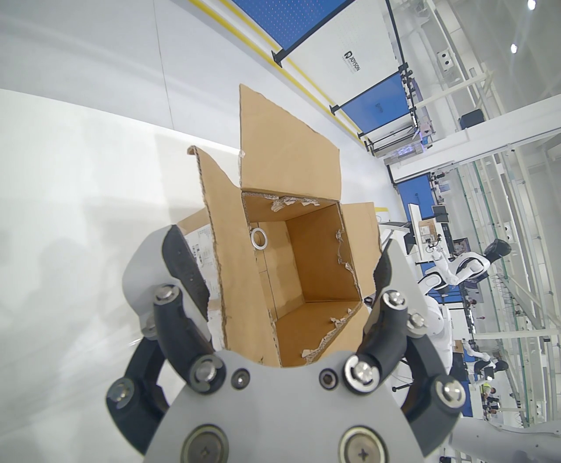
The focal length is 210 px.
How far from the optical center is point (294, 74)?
2.254 m

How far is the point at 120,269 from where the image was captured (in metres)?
0.274

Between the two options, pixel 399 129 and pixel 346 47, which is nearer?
pixel 346 47

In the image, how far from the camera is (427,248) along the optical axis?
2.176 metres

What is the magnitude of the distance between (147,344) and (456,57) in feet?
22.459

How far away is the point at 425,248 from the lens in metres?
2.191

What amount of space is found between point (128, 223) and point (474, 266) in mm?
2864

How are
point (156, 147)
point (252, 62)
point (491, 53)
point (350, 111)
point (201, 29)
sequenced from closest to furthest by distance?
point (156, 147) < point (201, 29) < point (252, 62) < point (350, 111) < point (491, 53)

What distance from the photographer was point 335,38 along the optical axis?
198.6 cm

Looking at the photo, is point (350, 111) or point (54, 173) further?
point (350, 111)

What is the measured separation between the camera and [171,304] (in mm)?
74

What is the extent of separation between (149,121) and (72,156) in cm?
88.2

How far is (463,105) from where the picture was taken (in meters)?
4.470

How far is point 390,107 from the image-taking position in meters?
3.168

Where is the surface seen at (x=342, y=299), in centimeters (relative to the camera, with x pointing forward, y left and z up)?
(47.8, -13.4, -15.5)

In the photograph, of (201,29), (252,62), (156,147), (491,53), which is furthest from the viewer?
(491,53)

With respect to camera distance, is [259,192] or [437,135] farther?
[437,135]

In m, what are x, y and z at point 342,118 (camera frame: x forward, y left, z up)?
(3.247, -0.915, 1.780)

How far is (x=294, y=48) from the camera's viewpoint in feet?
6.515

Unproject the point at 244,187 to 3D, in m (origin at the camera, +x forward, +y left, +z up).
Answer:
(0.242, 0.046, 0.051)

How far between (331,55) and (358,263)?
2.620 metres

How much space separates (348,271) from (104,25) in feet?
4.861

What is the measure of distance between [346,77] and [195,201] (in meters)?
2.969
